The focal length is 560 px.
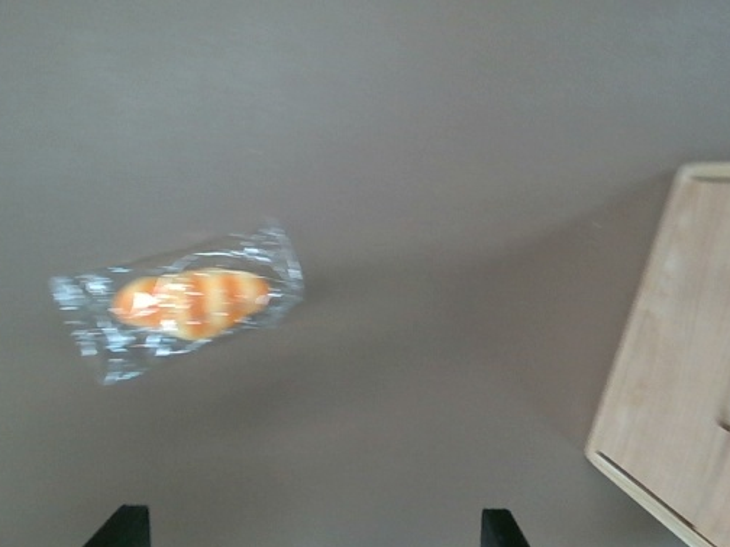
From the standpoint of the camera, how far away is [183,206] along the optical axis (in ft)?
1.62

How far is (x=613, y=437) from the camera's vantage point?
0.59 metres

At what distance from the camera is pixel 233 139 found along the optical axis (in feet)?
1.62

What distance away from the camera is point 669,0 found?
55.9 centimetres

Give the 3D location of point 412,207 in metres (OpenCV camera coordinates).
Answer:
(0.044, -0.062, 0.541)

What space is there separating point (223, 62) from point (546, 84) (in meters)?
0.30

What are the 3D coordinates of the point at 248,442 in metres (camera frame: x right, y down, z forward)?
(-0.115, 0.166, 0.540)

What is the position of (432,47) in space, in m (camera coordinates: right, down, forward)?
(0.060, -0.203, 0.519)

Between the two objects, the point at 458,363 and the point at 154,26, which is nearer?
the point at 154,26

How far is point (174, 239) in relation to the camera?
0.49m

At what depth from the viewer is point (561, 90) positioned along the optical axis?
0.55m

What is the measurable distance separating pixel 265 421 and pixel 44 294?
230 mm

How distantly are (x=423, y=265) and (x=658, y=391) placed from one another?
0.849ft

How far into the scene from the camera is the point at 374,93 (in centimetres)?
51.4

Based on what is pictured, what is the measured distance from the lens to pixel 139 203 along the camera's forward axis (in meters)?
0.48

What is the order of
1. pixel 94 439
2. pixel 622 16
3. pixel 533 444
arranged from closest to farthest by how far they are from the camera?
pixel 94 439 → pixel 622 16 → pixel 533 444

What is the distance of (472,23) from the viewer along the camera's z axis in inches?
20.60

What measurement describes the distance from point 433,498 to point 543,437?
0.14 m

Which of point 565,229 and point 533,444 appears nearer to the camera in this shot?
point 565,229

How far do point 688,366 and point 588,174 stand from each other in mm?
208

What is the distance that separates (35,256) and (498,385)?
18.14 inches

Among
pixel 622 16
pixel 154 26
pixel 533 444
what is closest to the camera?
pixel 154 26
